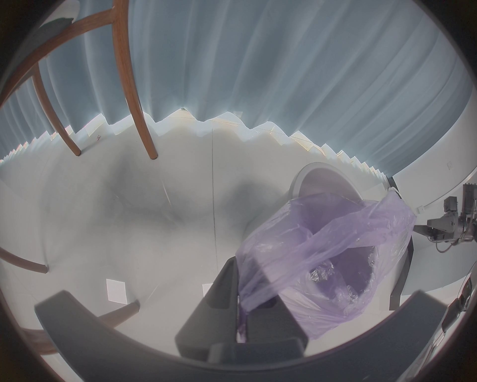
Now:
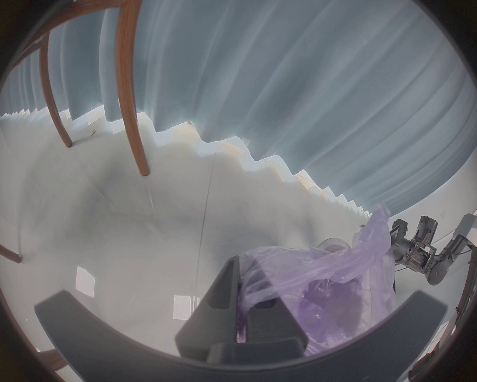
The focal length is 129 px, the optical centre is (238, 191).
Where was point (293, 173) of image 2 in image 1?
[288, 135]
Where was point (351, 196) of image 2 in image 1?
[352, 152]
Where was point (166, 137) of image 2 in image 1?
[165, 125]
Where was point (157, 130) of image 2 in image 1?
[156, 120]
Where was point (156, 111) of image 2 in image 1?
[152, 103]
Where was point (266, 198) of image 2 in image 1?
[266, 160]
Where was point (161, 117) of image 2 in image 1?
[157, 108]
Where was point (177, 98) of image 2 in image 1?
[168, 88]
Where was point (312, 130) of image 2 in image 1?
[296, 91]
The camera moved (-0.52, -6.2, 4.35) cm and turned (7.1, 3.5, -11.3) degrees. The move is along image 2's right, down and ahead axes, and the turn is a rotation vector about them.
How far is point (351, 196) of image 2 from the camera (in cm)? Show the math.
Same point in image 1: (352, 152)
Lens distortion: too large to triangulate
Depth: about 72.3 cm
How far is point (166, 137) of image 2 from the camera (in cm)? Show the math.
Same point in image 1: (165, 125)
Lens distortion: too large to triangulate
Depth: about 39.2 cm
